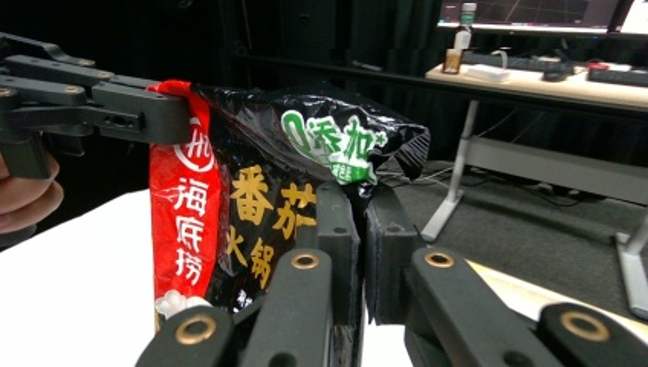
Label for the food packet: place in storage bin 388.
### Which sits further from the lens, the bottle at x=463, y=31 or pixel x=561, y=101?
the bottle at x=463, y=31

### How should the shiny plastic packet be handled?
Grip it gently so the packet doesn't tear and spill anything inside.

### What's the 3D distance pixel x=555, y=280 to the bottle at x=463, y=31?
103.5 cm

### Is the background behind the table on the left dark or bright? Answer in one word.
Dark

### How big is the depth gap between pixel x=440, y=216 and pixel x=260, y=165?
150.1 cm

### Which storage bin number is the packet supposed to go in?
Bin 388

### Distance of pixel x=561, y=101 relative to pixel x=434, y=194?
101.1 cm

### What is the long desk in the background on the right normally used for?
Working at a computer

